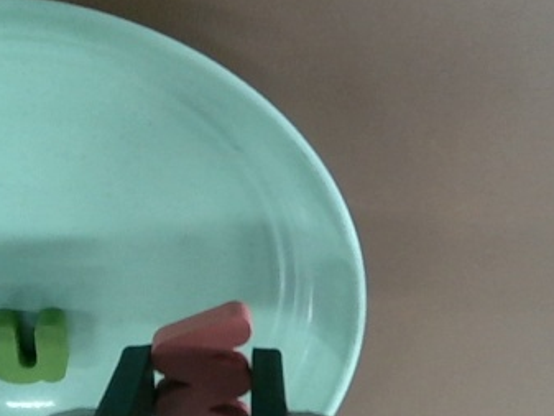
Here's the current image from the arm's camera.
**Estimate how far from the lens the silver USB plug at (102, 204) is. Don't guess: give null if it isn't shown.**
null

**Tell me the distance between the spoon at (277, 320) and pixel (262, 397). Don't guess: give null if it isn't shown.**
null

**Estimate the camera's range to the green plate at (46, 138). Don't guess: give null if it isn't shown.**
172 millimeters

